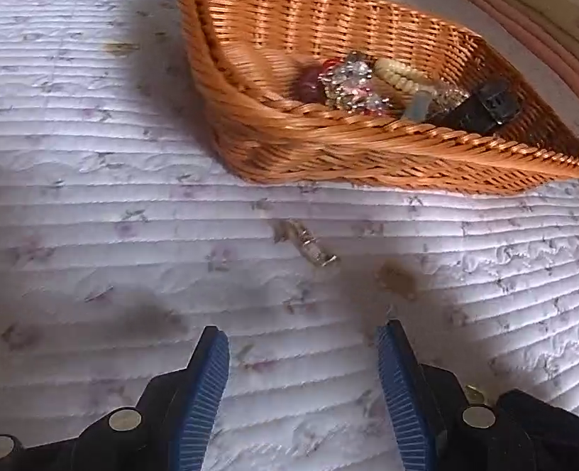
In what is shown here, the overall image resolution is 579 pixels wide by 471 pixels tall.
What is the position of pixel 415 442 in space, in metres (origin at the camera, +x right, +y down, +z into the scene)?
(0.026, 0.044, 0.082)

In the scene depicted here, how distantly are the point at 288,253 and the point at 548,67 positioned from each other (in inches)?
34.61

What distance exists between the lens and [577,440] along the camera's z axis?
0.224ft

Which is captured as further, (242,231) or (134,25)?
(134,25)

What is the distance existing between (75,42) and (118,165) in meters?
0.12

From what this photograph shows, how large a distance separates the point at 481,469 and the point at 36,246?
0.16m

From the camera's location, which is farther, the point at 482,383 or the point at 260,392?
the point at 482,383

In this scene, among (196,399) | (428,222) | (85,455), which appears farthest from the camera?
(428,222)

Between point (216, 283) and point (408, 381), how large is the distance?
0.302 feet

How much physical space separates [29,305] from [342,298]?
4.87 inches

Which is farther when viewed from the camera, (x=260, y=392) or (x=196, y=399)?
(x=260, y=392)

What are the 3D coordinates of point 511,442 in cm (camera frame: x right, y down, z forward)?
(4.2, 4.0, 6.9)

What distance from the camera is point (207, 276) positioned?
16.7 cm

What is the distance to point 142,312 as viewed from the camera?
0.485 ft

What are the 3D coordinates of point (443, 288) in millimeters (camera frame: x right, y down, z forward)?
(78, 27, 210)

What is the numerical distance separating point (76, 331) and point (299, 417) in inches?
3.21

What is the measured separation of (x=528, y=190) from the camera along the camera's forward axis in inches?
12.67

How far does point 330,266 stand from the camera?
0.19 m

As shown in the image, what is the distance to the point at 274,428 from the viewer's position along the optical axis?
0.14m

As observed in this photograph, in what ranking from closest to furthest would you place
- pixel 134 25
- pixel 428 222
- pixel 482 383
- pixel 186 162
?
pixel 482 383
pixel 186 162
pixel 428 222
pixel 134 25

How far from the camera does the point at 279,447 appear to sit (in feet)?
0.43

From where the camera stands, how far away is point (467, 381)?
0.17 meters

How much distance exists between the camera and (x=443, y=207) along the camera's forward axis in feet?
0.84
